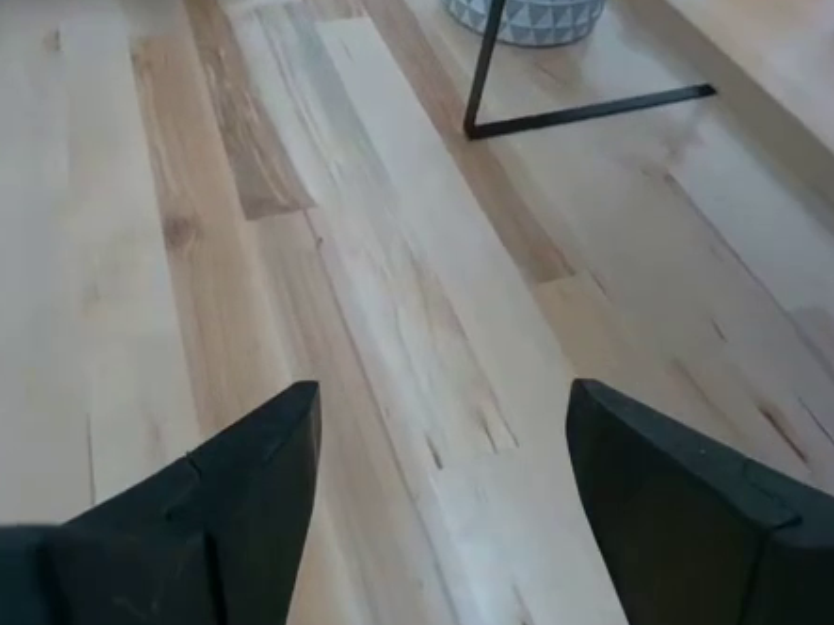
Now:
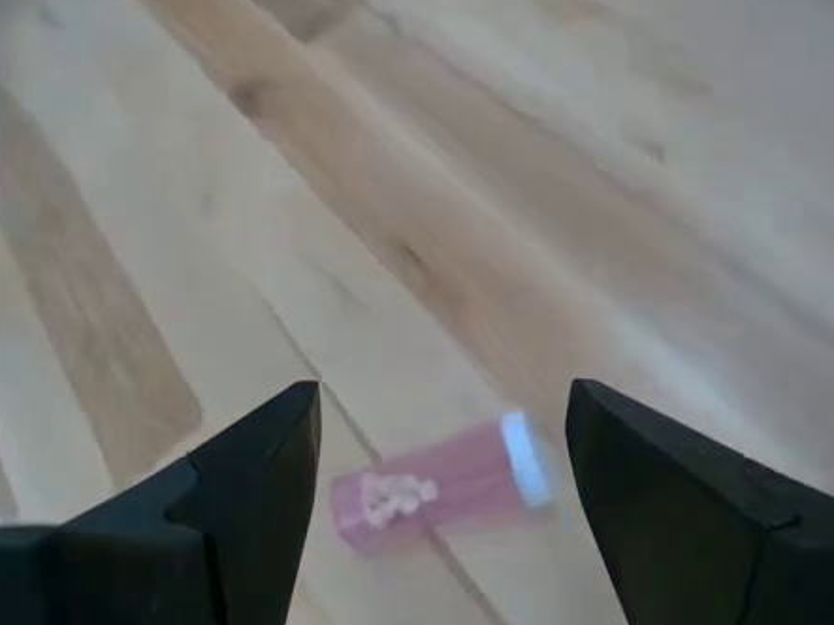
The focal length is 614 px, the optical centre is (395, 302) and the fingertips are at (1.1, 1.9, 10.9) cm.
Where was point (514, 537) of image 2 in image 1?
out of view
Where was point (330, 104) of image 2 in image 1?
[235, 278]
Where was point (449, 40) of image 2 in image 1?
[348, 283]
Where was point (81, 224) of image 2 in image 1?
out of view
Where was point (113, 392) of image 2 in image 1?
out of view
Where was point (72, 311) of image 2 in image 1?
out of view
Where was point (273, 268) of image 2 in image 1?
[113, 392]
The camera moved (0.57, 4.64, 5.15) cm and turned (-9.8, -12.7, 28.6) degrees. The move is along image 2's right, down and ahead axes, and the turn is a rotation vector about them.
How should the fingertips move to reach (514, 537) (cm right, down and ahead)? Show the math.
Match in image 1: out of view, so can't triangulate
Depth by eye ≈ 18.1 cm
Right of the camera = (x − centre x) × depth / focal length = (514 − 395) × 18.1 / 614 = 3.5 cm
Down from the camera = (y − centre y) × depth / focal length = (537 − 302) × 18.1 / 614 = 6.9 cm
From the fingertips = (right, down, depth) − fingertips = (3.5, 6.9, 18.1) − (1.1, 1.9, 10.9) = (2.4, 5.0, 7.2) cm
Would closing now pinch that exact spot? no
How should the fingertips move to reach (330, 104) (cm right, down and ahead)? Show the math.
Match in image 1: (235, 278)
Lens distortion: small
With the camera's turn undone = (235, 278) rotated by (9.8, 12.7, -28.6) degrees = (351, 223)
Shift in y = 223 − 104 = 119 px
Pixels from centre = 223 − 302 = -79 px
Depth = (focal length × move down − pixels from centre × move ahead) / shift = (614 × 4.64 − (-79) × 5.15) / 119 = (2848.96 − (-406.85)) / 119 = 3255.81 / 119 = 27.4 cm
Right of the camera = (x − centre x) × depth / focal length = (330 − 395) × 27.4 / 614 = -2.9 cm
Down from the camera = (y − centre y) × depth / focal length = (104 − 302) × 27.4 / 614 = -8.8 cm
From the fingertips = (right, down, depth) − fingertips = (-2.9, -8.8, 27.4) − (1.1, 1.9, 10.9) = (-4.0, -10.7, 16.5) cm
Would closing now pinch that exact spot? no
